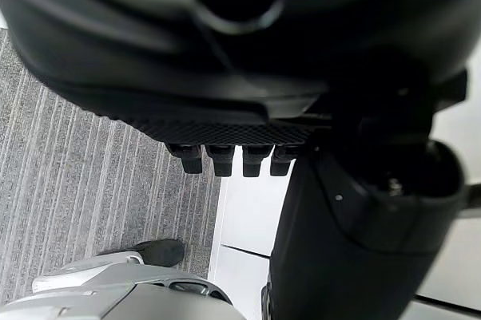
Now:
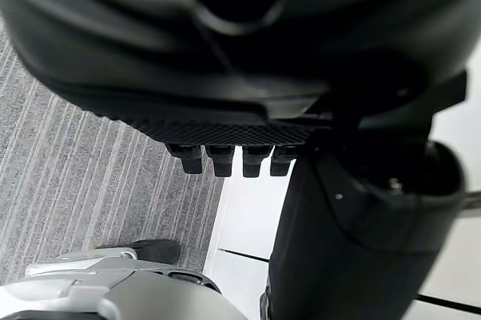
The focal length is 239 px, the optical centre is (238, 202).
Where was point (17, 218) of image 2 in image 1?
[17, 230]
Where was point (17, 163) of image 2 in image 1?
[11, 176]
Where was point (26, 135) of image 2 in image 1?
[16, 146]
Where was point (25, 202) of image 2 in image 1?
[23, 214]
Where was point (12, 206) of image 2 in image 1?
[11, 219]
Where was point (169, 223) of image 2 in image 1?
[170, 222]
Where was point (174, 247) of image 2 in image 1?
[177, 246]
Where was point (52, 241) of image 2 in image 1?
[54, 250]
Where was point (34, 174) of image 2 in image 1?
[29, 185]
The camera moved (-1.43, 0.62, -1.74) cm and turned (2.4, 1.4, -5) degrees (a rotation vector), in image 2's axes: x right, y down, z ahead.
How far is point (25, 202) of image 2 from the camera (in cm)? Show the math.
Match in image 1: (23, 214)
Lens distortion: small
Corrected for the turn = (23, 214) rotated by (-2.4, -1.4, 5) degrees = (11, 205)
Disparity in x = 11 - 25 = -14 px
Pixels from centre = 11 - 238 = -227 px
Depth = (focal length · move right - pixels from centre · move ahead) / disparity = (239 · (-1.43) - (-227) · (-1.74)) / (-14) = (-341.77 - 394.98) / (-14) = -736.75 / (-14) = 52.6 cm
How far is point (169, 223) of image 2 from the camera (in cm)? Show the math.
Match in image 1: (170, 222)
Lens distortion: small
Corrected for the turn = (170, 222) rotated by (-2.4, -1.4, 5) degrees = (161, 226)
Disparity in x = 161 - 169 = -8 px, too small to triangulate
Depth ≈ 60.9 cm
